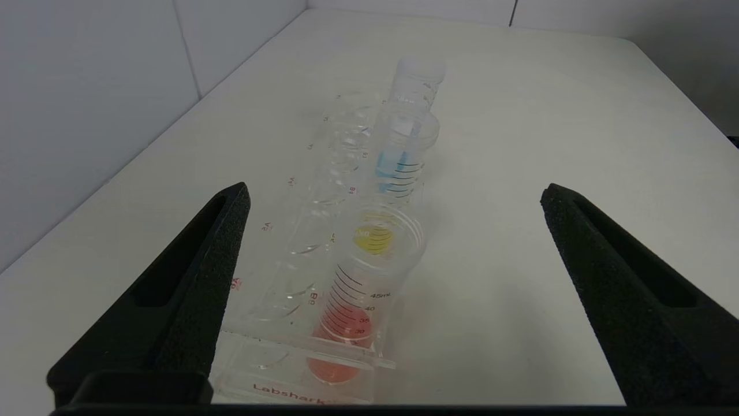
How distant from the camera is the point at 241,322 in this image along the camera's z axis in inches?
9.04

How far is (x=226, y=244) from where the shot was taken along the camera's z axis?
101 mm

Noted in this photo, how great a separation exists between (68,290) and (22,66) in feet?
0.50

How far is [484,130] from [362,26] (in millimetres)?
363

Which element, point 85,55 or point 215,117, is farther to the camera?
point 215,117

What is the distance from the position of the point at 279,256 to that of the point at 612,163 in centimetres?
33.9

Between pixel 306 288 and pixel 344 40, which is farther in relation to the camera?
pixel 344 40

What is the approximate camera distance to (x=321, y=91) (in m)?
0.47

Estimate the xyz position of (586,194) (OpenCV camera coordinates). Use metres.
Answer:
(0.202, -0.010, 0.338)

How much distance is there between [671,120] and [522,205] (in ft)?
0.92

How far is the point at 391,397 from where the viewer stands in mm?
204

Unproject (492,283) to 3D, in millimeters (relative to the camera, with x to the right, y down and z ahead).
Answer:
(90, 55, 262)

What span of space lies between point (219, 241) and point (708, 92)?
89.8 cm

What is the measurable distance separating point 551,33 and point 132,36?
65.9 centimetres

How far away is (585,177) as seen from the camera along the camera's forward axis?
14.07 inches

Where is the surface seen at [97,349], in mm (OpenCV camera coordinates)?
(-47, 25, 64)

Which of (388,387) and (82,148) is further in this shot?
(82,148)

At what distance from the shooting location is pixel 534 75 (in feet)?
1.72

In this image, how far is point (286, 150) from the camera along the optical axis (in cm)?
37.2

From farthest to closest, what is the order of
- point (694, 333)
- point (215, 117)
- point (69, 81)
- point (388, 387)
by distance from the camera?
point (215, 117)
point (69, 81)
point (388, 387)
point (694, 333)

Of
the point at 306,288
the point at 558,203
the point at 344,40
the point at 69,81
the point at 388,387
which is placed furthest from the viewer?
the point at 344,40

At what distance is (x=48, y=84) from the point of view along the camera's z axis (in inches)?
10.42

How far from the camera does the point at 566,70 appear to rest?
21.34 inches
